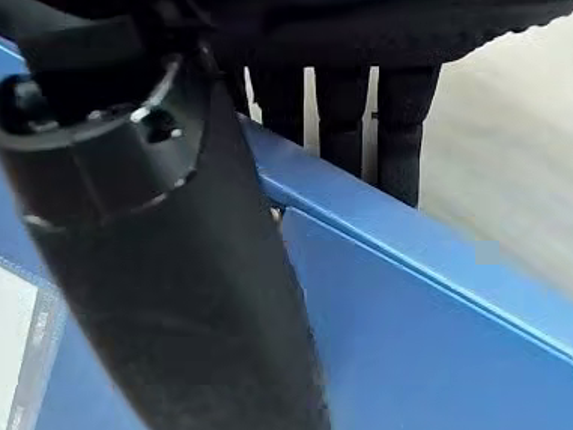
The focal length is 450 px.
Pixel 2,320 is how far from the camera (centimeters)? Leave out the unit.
12.3
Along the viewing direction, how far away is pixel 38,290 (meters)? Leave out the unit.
0.115
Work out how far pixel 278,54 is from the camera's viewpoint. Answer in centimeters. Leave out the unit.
6.6
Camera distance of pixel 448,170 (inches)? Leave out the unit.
5.8
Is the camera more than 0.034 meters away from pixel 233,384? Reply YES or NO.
YES
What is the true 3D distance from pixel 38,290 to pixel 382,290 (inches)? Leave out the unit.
3.3
